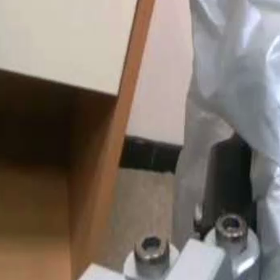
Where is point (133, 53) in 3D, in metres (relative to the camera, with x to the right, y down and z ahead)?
(-0.004, -0.054, 0.333)

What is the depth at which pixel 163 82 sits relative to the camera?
705mm

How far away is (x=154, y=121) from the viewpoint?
736 millimetres

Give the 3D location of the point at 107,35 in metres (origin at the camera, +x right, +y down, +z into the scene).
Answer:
(-0.023, -0.062, 0.321)

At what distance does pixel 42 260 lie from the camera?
1.652 feet

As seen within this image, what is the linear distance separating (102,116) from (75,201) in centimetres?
14.7

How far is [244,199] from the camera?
0.109 m

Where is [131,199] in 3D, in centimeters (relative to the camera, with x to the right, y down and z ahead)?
(-1.2, 8.0, 73.9)

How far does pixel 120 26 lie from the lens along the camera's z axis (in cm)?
32.0

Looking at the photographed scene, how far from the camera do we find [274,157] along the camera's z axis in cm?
10.1

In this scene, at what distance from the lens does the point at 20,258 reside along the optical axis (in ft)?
1.638

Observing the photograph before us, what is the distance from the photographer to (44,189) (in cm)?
59.0

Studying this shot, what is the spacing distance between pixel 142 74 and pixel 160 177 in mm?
170

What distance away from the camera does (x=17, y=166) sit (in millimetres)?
607
